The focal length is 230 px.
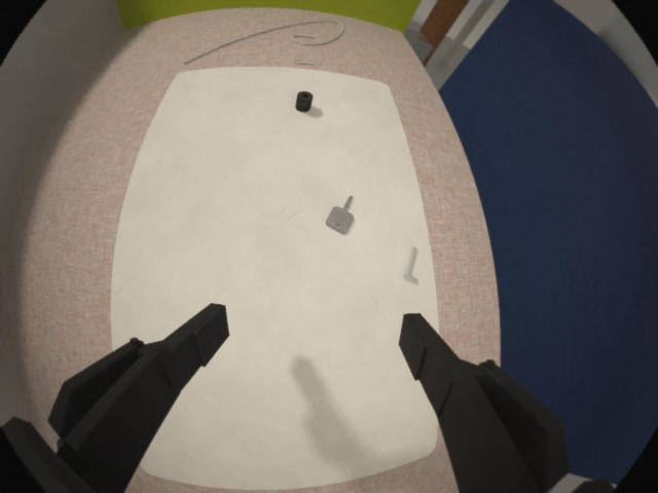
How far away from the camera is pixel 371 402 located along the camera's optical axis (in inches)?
8.27

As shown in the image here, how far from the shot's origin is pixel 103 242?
18.3 cm

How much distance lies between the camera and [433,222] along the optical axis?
0.285 metres

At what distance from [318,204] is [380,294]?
0.390ft

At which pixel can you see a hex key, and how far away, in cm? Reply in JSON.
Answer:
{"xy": [409, 266], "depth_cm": 25.3}

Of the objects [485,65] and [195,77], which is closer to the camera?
[195,77]

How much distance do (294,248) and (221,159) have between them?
13.8 cm

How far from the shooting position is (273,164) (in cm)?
25.4

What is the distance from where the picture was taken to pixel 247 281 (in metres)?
0.216

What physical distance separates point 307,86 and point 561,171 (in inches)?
22.23

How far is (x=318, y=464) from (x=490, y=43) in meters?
1.047

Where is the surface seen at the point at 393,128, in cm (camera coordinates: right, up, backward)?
(9.8, 17.9, -31.4)

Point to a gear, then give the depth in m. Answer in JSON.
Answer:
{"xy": [303, 101], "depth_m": 0.264}

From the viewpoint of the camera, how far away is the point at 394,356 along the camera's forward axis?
228mm

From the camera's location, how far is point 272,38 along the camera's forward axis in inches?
13.00

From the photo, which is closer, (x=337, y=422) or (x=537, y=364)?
(x=337, y=422)

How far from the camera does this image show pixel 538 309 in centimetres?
39.0

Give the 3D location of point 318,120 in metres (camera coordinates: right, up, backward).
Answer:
(-0.015, 0.172, -0.286)

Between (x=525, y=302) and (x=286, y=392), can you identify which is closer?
(x=286, y=392)
